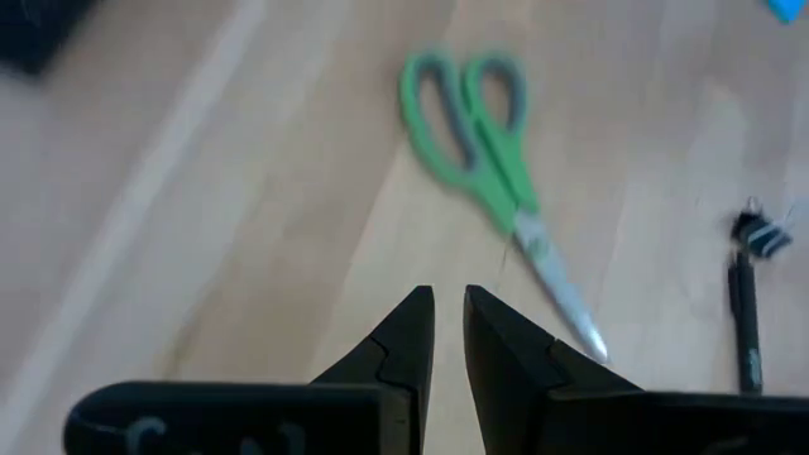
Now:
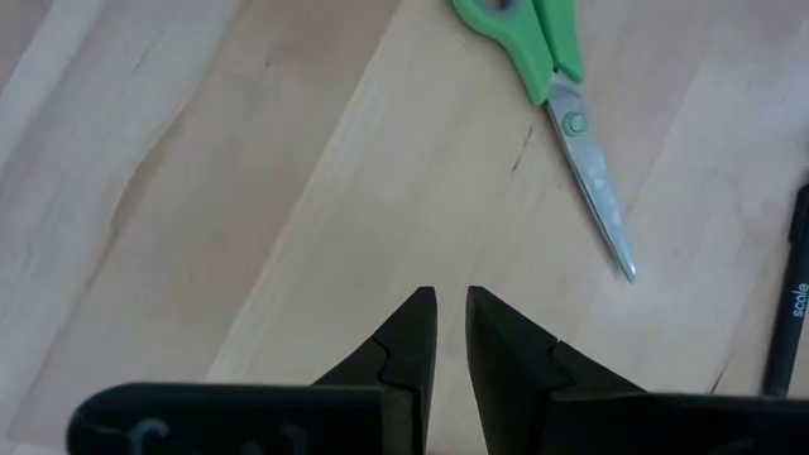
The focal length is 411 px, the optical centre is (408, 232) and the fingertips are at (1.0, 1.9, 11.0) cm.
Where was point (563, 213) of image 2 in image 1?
[541, 320]
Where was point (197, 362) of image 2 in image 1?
out of view
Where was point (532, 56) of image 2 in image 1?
[495, 200]
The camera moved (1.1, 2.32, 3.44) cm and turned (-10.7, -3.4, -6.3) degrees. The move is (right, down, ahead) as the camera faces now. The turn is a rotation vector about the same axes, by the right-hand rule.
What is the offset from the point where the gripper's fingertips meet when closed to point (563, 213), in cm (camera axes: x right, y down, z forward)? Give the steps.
Same point in image 1: (541, 320)
Lens distortion: small
With the camera's turn undone = (541, 320) rotated by (10.7, 3.4, 6.3) degrees = (558, 258)
Parallax in y = 258 - 213 = 45 px
Pixels from centre = 258 - 232 = 26 px
Depth = (focal length * move down - pixels from centre * move ahead) / parallax = (411 * 2.32 - 26 * 3.44) / 45 = (953.52 - 89.44) / 45 = 864.08 / 45 = 19.2 cm
Right of the camera = (x - centre x) * depth / focal length = (563 - 408) * 19.2 / 411 = 7.2 cm
Down from the camera = (y - centre y) * depth / focal length = (213 - 232) * 19.2 / 411 = -0.9 cm
From the fingertips = (right, down, depth) - fingertips = (7.2, -0.9, 19.2) - (1.0, 1.9, 11.0) = (6.2, -2.8, 8.2) cm
Would closing now pinch that exact spot? no
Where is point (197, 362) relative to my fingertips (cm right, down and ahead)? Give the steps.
Same point in image 1: out of view, so can't triangulate
Estimated depth: about 14.8 cm
Right of the camera = (x - centre x) * depth / focal length = (197 - 408) * 14.8 / 411 = -7.6 cm
Down from the camera = (y - centre y) * depth / focal length = (362 - 232) * 14.8 / 411 = 4.7 cm
From the fingertips = (right, down, depth) - fingertips = (-7.6, 4.7, 14.8) - (1.0, 1.9, 11.0) = (-8.6, 2.8, 3.8) cm
Would closing now pinch that exact spot? no
